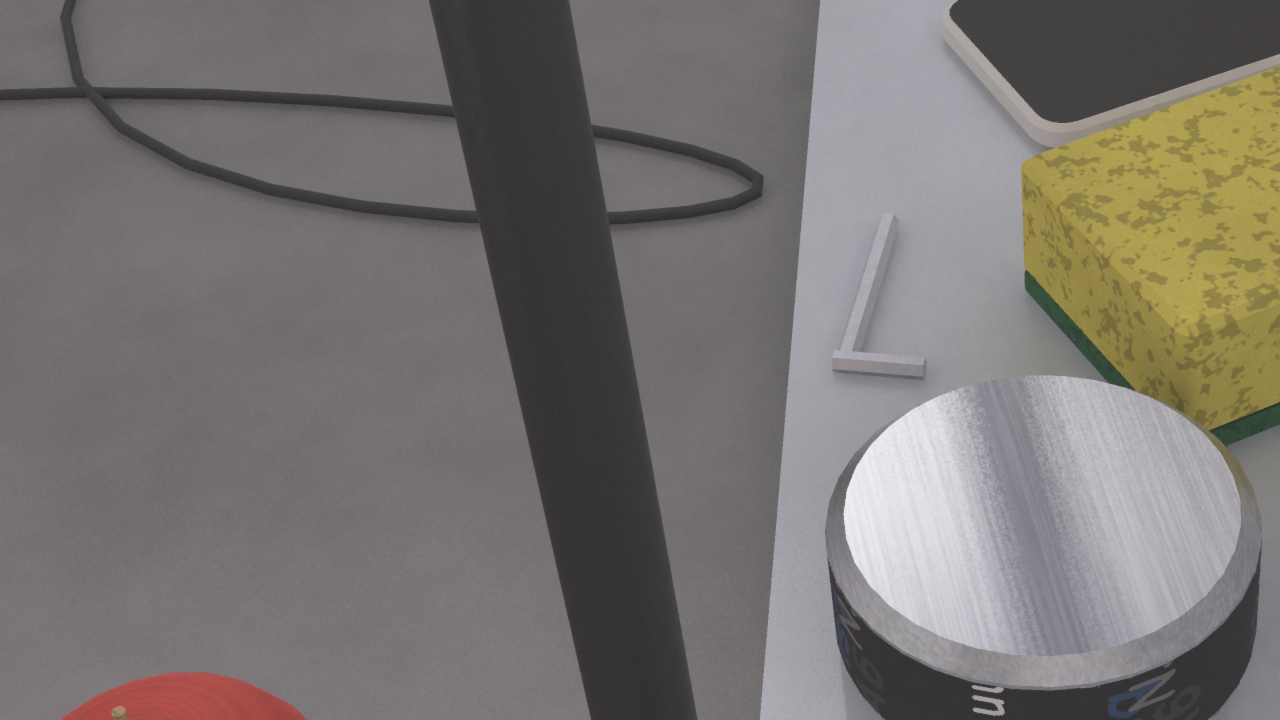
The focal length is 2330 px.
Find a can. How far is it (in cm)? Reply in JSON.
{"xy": [1044, 558], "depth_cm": 44.9}
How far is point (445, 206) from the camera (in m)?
0.636
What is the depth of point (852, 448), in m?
0.528
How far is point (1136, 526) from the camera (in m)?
0.452
